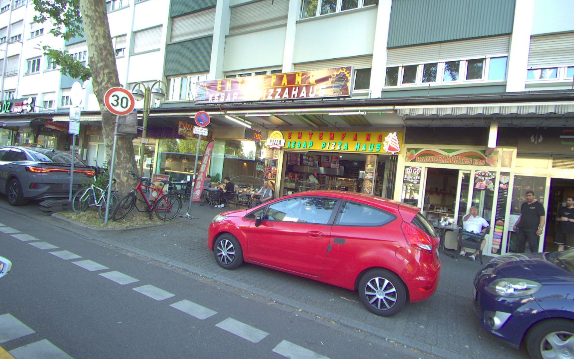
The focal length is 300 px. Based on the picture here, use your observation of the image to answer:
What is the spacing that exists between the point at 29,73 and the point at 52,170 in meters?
22.6

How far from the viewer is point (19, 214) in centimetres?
733

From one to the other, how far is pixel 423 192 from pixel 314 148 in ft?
12.6

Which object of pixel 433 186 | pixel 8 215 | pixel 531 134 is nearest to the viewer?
pixel 8 215

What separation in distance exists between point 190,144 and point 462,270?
15398 mm

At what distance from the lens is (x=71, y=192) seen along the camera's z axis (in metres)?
7.87

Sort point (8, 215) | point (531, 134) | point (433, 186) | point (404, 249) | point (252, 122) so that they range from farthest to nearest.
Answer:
point (433, 186) → point (252, 122) → point (531, 134) → point (8, 215) → point (404, 249)

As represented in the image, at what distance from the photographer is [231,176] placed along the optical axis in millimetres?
13808

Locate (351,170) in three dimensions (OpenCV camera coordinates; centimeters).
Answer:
(341, -88, 1601)

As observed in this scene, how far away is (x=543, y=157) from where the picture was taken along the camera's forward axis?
26.3 feet

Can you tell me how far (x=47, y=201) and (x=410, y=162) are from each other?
10.0m

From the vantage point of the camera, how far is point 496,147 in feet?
22.4

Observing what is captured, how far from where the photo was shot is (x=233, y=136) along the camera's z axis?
1254 centimetres

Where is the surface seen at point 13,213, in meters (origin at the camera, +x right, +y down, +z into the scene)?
(-6.94, 0.63, 7.45)

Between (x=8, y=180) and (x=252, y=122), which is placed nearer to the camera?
(x=8, y=180)

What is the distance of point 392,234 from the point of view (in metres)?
3.78

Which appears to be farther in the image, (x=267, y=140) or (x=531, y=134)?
(x=267, y=140)

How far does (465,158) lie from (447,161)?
0.44 metres

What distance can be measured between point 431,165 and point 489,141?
1.65 metres

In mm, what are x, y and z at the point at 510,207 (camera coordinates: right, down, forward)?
(5848, 508, 7751)

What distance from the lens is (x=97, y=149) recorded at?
1809 cm

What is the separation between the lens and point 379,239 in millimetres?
3808

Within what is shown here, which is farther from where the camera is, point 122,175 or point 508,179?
point 508,179
